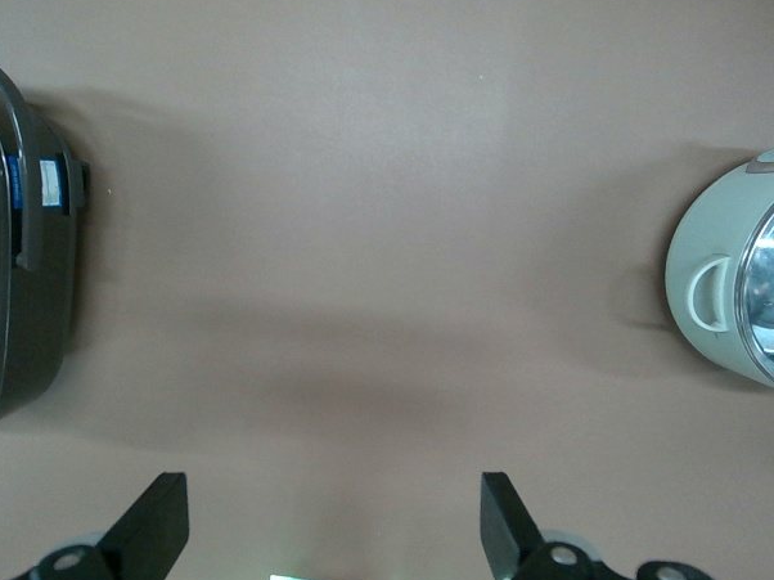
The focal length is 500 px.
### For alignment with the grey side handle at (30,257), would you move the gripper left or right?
Left, as far as I can tell.

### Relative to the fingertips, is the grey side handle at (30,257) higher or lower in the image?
In the image, the grey side handle at (30,257) appears higher than the fingertips.

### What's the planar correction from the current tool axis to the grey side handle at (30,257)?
It's 29.8cm to the left and 7.1cm up in the gripper's frame.

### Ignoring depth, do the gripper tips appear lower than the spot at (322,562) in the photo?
No.

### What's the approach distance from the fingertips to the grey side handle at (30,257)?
Around 29.5cm to go.

